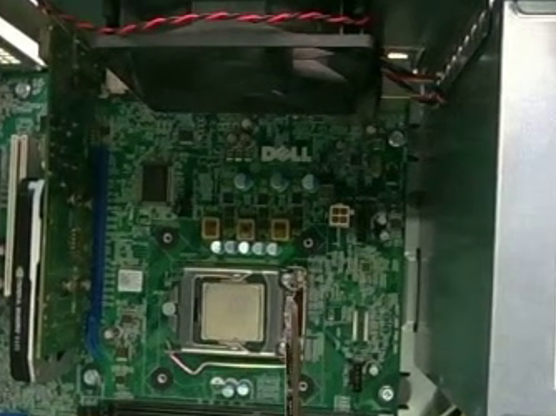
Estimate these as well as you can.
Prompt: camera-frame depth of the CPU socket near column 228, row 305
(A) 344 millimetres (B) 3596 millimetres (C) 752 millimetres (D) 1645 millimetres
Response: A

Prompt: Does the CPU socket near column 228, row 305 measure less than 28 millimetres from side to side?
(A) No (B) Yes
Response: A

